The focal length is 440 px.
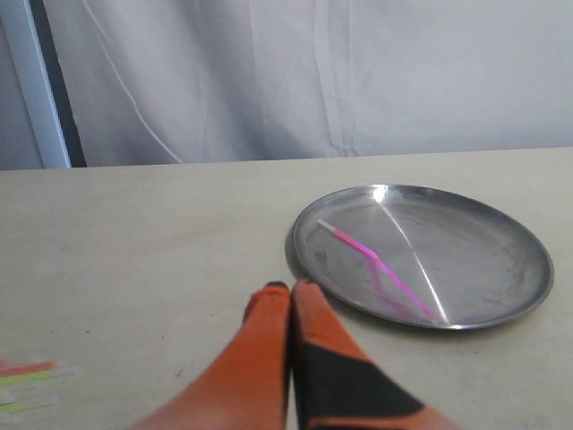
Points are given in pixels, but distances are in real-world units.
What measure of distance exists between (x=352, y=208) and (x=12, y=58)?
1.709 feet

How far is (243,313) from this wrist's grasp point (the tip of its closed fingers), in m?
0.270

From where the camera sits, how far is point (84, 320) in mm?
372

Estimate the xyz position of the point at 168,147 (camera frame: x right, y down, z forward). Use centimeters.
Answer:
(-18.6, -7.7, 71.1)

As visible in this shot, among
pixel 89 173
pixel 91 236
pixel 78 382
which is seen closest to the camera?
pixel 78 382

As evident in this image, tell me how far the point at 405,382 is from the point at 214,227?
0.268m

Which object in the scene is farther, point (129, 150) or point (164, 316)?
point (129, 150)

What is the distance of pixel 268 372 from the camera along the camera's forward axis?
0.074 m

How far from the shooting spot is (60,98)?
66.7 centimetres

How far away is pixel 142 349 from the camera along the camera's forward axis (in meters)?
0.344

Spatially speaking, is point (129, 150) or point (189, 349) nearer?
point (189, 349)

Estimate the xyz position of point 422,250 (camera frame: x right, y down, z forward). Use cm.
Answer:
(14.3, 5.8, 46.0)

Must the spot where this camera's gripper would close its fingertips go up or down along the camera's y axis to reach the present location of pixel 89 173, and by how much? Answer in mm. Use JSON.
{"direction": "up", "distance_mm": 63}

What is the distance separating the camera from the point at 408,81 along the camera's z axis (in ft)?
2.247

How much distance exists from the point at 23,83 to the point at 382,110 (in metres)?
0.538

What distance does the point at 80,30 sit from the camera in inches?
24.41

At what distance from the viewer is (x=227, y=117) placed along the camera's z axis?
696mm

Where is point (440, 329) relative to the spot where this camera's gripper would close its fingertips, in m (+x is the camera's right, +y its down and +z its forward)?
(0.123, 0.075, 0.235)

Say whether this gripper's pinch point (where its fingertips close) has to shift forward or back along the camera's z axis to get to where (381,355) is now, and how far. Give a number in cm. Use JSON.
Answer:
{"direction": "forward", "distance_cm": 21.9}

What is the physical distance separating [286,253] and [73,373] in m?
0.216

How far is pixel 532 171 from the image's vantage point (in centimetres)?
64.5

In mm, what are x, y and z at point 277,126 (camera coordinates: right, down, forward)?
(-12, -109, 701)

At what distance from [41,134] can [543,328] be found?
695 millimetres

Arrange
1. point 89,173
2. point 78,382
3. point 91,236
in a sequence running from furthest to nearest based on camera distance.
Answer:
point 89,173, point 91,236, point 78,382

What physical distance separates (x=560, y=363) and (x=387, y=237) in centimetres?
19.2

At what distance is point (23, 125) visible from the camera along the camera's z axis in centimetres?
67.5
